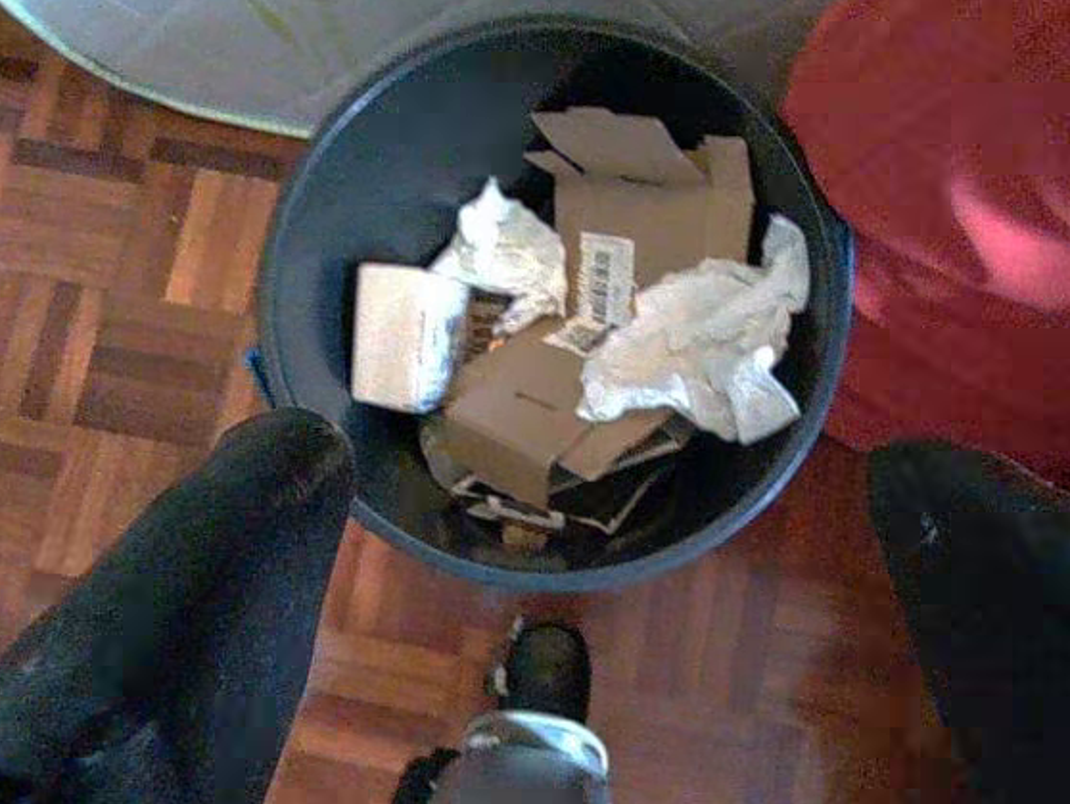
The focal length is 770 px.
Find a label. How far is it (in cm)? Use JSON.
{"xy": [606, 256], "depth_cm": 49.9}
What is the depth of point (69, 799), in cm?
5.2
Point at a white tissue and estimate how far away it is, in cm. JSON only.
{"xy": [503, 252], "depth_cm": 51.9}
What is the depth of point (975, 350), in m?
0.44
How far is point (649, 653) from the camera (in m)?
0.62
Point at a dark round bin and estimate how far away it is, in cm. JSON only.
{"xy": [436, 123], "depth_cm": 42.8}
